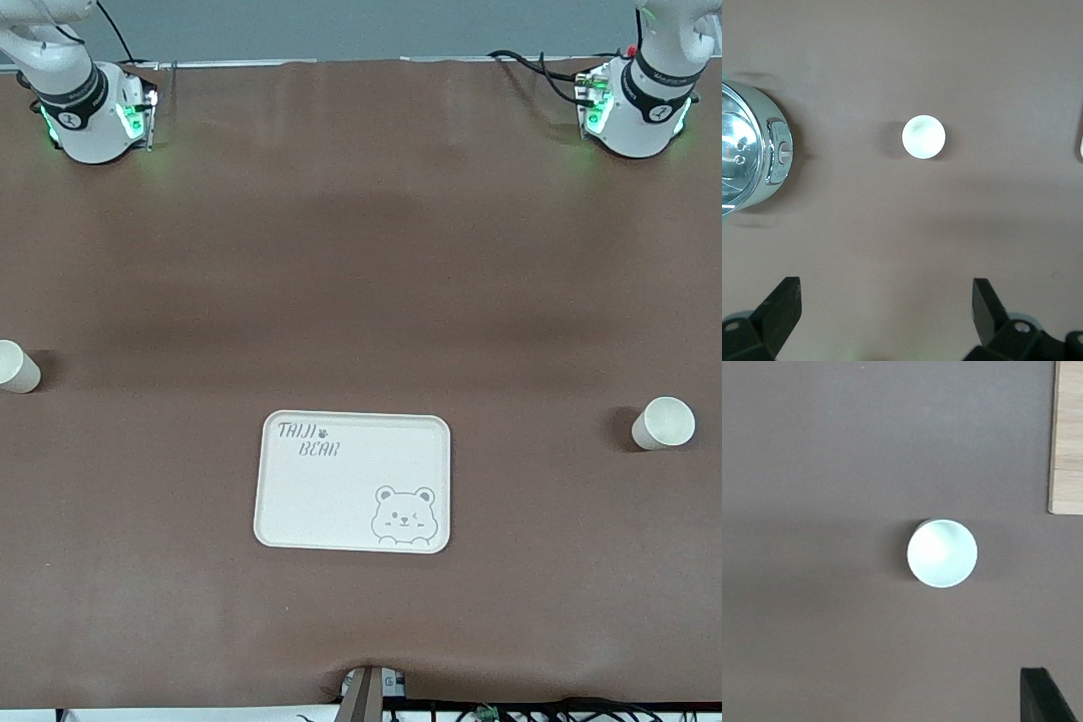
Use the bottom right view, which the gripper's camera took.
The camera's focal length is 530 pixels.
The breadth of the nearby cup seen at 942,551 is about 0.079 metres.
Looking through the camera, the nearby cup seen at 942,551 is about 0.591 metres away.
